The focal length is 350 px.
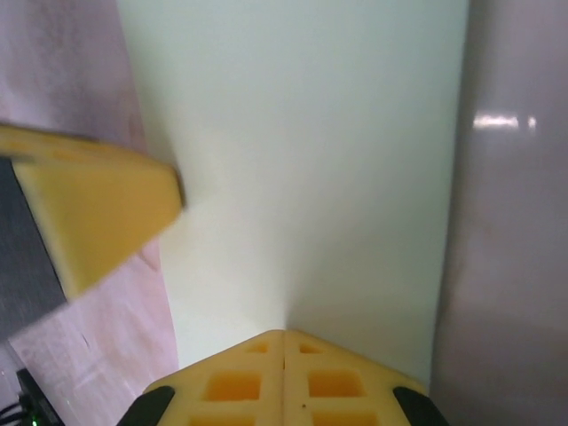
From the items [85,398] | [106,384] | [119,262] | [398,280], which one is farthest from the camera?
[85,398]

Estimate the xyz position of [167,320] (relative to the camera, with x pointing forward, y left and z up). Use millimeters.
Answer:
(137, 46, -41)

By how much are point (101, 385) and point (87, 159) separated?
7.65 inches

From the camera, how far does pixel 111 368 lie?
0.656 feet

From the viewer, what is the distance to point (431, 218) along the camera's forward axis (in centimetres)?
6.1

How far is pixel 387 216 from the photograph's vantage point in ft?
0.22

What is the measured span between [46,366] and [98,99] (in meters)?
0.32

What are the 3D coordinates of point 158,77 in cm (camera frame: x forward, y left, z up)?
(10.0, 3.6, 4.0)

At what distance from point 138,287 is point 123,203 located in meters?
0.07

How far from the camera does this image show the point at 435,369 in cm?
6.8

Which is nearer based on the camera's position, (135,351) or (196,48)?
(196,48)

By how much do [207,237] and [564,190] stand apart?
0.09 m

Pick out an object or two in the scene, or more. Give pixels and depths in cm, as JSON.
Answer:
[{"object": "paper", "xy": [311, 151], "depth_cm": 7.3}]

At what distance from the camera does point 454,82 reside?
53 millimetres

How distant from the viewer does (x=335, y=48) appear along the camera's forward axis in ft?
0.21

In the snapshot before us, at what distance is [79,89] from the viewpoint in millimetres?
134

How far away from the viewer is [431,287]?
64 millimetres

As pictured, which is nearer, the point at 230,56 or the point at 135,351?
the point at 230,56
